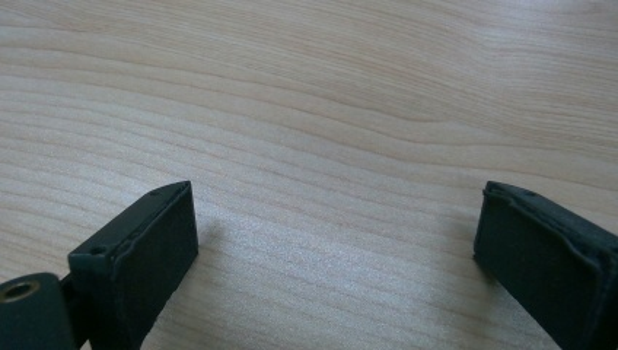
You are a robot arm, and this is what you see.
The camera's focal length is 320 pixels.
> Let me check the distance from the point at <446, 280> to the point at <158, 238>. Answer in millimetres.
79 mm.
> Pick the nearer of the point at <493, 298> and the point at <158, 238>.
The point at <158, 238>.
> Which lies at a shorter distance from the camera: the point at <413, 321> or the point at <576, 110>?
The point at <413, 321>.
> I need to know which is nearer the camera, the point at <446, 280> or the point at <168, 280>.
The point at <168, 280>.
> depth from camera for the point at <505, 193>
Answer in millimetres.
75 mm.
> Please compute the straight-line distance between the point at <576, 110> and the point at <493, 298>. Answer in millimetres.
85 mm.
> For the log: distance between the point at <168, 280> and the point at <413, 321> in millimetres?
66 mm.
